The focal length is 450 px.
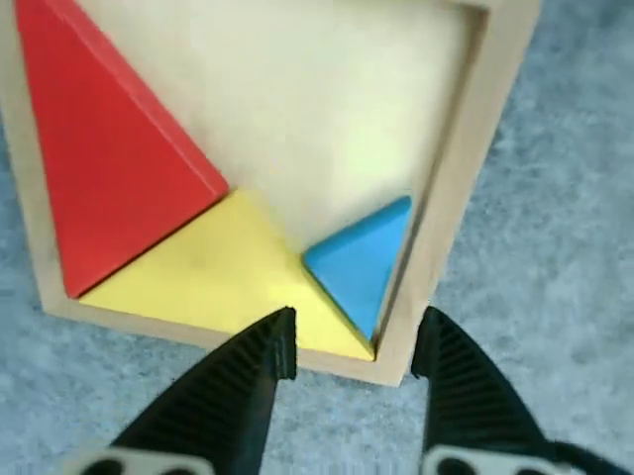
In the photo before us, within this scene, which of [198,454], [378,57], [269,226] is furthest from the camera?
[269,226]

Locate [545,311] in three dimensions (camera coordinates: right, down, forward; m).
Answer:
(0.066, 0.022, 0.137)

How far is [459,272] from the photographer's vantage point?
133mm

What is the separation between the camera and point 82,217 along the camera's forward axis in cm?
12.6

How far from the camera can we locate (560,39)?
0.329 feet

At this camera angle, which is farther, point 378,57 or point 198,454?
point 378,57

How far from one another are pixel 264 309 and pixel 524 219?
0.260 ft

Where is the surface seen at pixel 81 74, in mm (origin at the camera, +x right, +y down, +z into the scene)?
(-58, -39, 106)

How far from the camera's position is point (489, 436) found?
8.1cm

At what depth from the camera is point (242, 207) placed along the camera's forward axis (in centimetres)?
11.9

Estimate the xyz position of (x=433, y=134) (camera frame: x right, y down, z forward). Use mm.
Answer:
(26, -26, 111)

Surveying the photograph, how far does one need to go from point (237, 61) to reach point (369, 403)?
4.87 inches

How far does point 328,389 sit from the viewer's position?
0.537 ft

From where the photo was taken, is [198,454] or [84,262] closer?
[198,454]

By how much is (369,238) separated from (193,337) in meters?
0.069

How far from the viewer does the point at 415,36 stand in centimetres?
10.1

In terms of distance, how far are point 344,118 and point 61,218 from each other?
0.084m

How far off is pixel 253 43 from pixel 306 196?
41 mm

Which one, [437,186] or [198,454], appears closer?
[198,454]

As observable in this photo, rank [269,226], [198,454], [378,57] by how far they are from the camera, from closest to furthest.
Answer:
[198,454] < [378,57] < [269,226]

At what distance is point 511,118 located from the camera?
0.360 ft

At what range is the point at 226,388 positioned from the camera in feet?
0.302

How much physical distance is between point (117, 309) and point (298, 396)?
71mm
